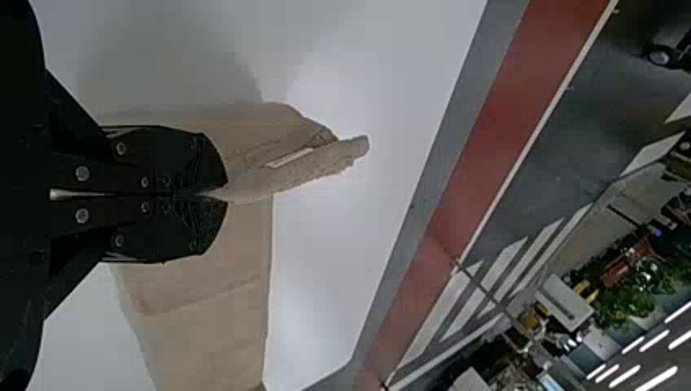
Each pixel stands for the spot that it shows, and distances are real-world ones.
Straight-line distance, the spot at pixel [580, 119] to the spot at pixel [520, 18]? It comes to 1813 millimeters.
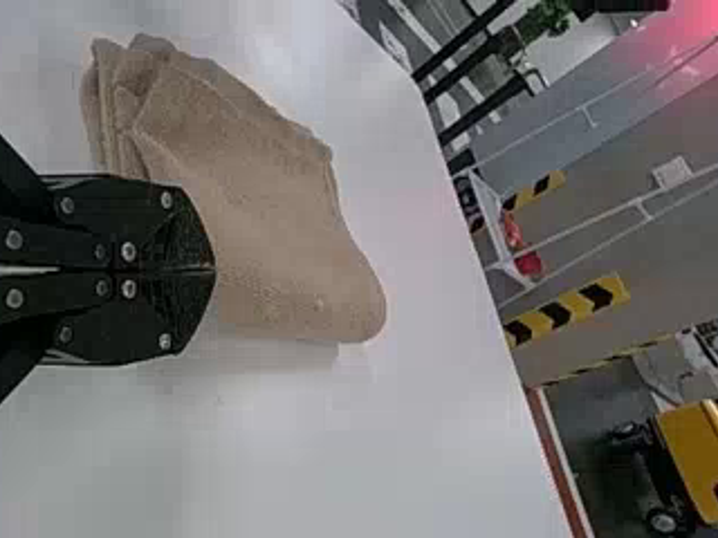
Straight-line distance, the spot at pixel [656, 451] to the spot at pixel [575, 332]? It comes to 1955 millimeters.
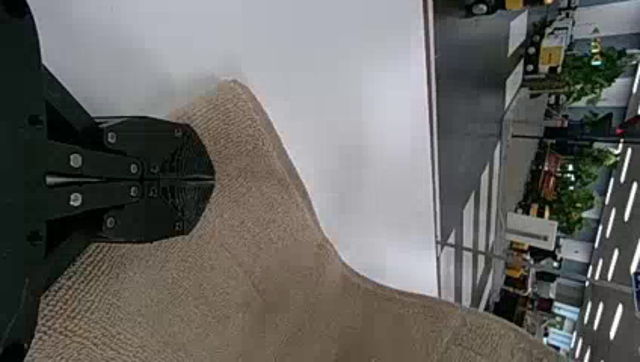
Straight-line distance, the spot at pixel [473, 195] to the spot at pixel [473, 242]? It comes to 734 millimeters.
